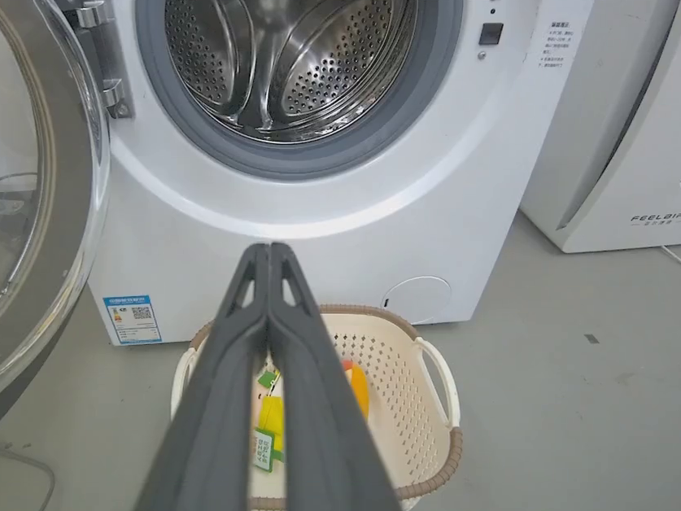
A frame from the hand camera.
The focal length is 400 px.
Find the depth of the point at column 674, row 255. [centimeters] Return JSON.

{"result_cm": 97.2}

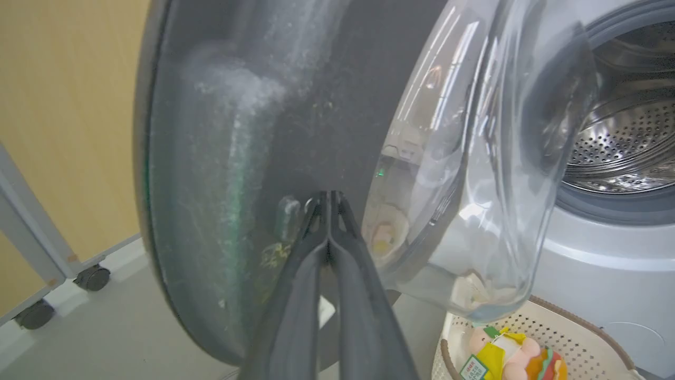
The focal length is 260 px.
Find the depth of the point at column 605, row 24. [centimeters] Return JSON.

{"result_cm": 31.9}

